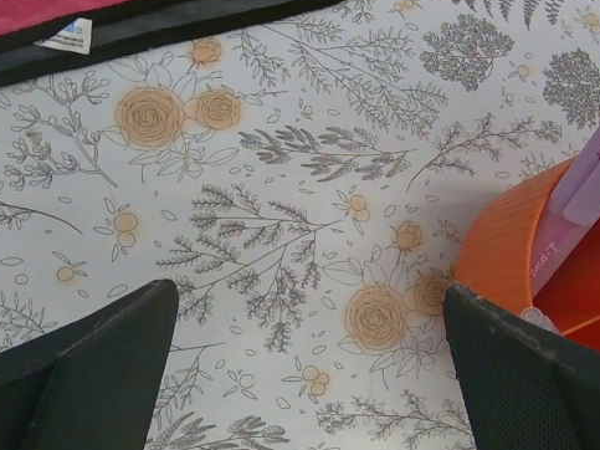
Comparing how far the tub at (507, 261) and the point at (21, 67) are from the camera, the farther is the point at (21, 67).
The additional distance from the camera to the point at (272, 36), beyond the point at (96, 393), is 8.7 inches.
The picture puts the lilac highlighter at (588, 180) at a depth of 8.0 inches.
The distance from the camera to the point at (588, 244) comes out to 9.3 inches.
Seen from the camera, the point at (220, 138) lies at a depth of 11.8 inches.
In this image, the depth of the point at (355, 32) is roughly 13.0 inches.
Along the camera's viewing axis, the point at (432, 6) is 13.6 inches out.
